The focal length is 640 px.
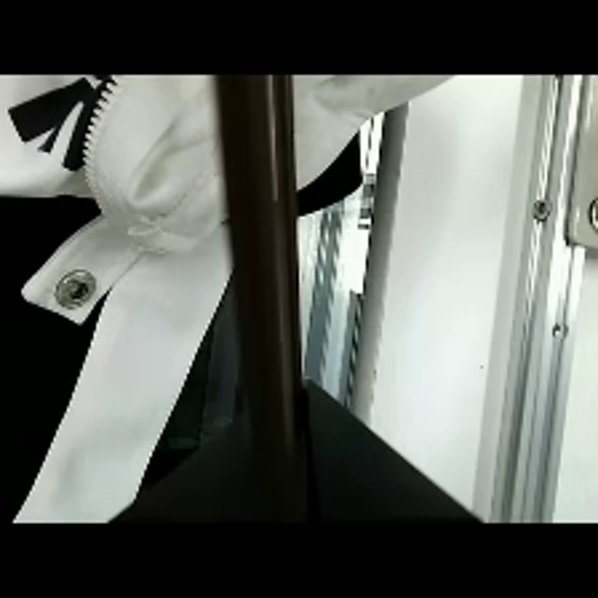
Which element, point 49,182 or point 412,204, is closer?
point 49,182

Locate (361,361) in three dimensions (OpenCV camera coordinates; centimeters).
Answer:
(3.5, 2.2, 27.1)

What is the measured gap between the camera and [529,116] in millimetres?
295

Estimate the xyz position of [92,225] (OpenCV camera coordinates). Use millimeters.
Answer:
(-60, -27, 205)

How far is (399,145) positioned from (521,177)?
0.222ft

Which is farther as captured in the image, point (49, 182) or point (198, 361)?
point (198, 361)

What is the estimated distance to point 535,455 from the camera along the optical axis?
0.30 m

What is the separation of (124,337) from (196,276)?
0.03 metres

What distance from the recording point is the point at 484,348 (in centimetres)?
29.5

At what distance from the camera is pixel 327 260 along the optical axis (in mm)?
261

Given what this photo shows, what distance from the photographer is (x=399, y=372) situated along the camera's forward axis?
27.8 cm

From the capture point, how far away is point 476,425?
0.30 metres

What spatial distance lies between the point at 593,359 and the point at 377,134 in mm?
155

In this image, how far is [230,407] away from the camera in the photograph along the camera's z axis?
0.25 metres

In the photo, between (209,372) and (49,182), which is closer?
(49,182)

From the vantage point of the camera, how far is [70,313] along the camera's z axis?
21.5 cm

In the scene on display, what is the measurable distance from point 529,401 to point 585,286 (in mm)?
61

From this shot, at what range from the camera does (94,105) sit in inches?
6.25

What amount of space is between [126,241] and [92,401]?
5.8 cm

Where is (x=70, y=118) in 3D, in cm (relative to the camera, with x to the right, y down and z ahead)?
(-5.2, -4.7, 15.9)

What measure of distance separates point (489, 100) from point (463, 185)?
0.04 meters
